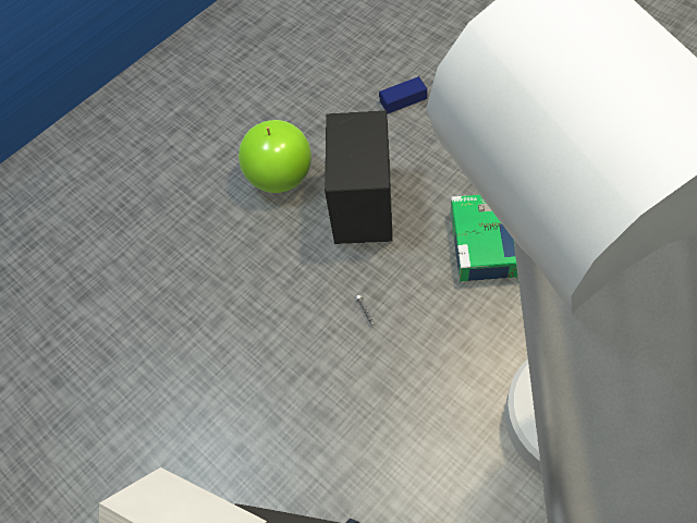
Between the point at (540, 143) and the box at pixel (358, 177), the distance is 0.42 m.
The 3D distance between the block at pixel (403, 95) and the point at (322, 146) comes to 0.10 m.
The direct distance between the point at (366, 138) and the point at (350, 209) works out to 0.07 m.
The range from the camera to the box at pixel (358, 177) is 0.65 m.
